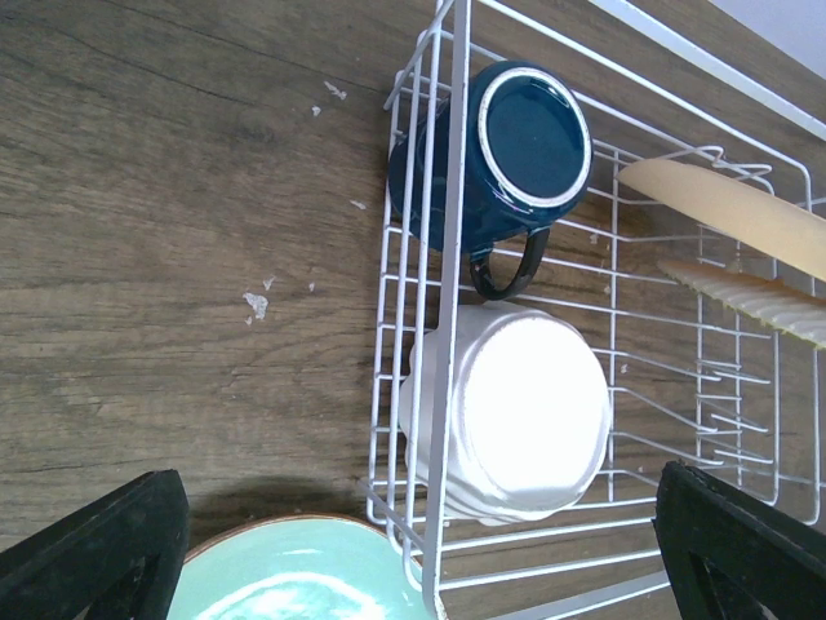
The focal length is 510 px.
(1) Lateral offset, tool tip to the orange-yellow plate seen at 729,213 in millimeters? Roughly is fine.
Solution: 191 right
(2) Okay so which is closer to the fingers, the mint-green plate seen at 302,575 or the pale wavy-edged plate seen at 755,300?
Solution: mint-green plate
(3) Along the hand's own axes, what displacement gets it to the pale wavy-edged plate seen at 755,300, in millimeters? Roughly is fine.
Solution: 203 right / 48 down / 206 forward
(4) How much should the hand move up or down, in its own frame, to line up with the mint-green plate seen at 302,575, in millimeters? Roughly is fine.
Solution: 162 down
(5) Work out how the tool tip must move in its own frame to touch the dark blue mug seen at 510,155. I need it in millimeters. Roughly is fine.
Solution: 44 right / 39 up / 181 forward
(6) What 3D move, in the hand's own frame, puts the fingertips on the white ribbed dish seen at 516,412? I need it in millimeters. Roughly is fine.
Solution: 54 right / 96 down / 160 forward
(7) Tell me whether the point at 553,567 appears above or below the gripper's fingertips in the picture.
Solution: below
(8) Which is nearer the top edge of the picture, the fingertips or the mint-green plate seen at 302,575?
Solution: the fingertips
